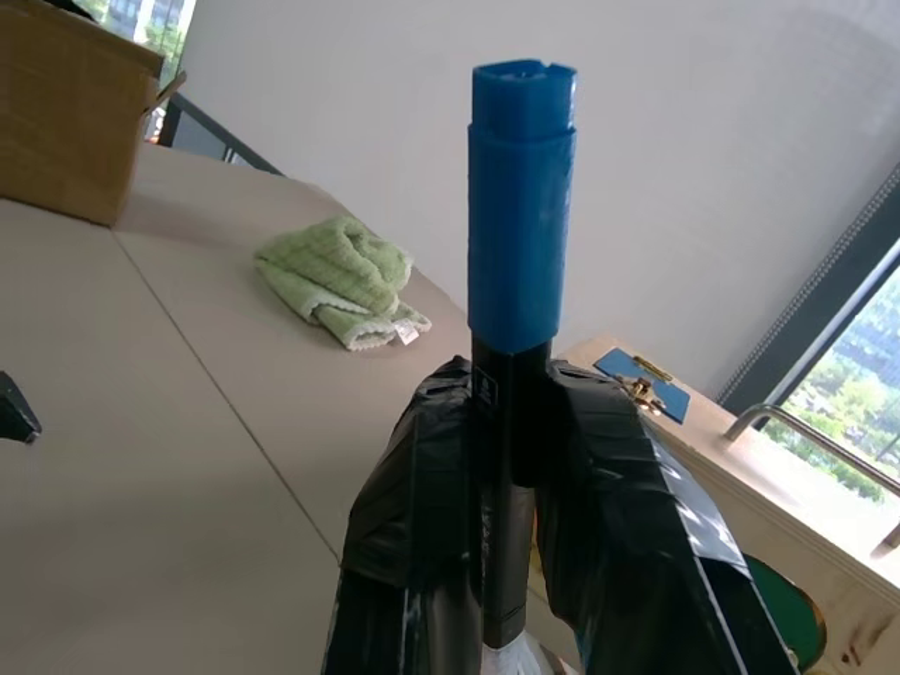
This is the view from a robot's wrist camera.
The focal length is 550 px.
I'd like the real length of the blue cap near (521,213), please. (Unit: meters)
Approximately 0.037 meters.

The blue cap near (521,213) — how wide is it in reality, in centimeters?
Something like 1.3 centimeters.

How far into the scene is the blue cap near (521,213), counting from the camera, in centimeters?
Roughly 7.0 centimeters.

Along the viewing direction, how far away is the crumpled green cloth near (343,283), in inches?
Roughly 18.2 inches.

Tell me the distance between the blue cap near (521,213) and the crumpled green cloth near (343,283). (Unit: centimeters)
40.5 centimeters or so.

